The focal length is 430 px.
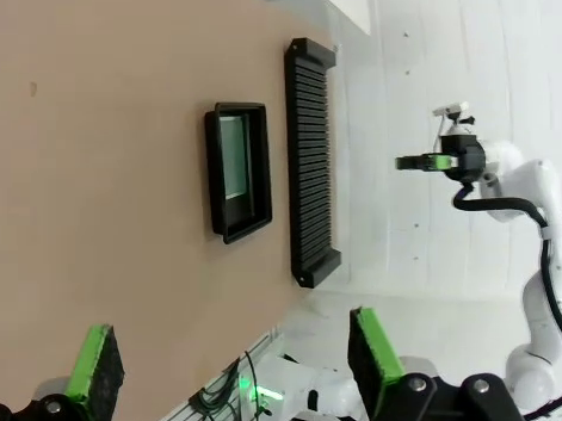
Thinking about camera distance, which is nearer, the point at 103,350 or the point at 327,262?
the point at 103,350

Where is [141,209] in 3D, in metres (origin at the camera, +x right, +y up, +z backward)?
(-0.153, 0.001, -0.458)

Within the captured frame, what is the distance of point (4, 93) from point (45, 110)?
0.153 feet

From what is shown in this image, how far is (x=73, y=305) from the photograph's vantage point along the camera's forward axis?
14.79 inches

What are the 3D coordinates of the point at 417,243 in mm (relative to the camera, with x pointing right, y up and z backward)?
(639, -159, -1955)

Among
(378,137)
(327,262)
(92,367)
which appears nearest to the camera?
(92,367)

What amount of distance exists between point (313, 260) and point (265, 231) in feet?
0.628

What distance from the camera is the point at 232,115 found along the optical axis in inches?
23.82

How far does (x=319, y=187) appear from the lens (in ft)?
2.959

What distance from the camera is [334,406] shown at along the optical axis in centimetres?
92.8

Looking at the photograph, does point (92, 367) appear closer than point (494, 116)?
Yes

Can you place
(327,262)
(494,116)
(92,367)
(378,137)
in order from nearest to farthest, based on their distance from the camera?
(92,367)
(327,262)
(494,116)
(378,137)

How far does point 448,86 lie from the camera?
5.804 feet

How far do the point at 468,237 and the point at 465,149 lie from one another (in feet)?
4.034

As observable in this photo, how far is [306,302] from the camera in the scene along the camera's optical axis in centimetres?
218.9

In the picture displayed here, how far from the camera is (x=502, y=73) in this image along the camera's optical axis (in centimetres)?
165.1

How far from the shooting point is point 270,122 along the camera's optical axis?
73.4 cm

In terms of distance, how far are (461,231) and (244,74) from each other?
1.531 m

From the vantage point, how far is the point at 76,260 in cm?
37.9

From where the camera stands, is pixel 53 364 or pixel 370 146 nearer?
pixel 53 364

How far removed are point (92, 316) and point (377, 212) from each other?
1740 mm

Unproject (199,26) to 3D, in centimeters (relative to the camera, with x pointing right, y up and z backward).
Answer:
(-10.6, 24.6, -53.5)

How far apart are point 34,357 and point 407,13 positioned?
1945mm
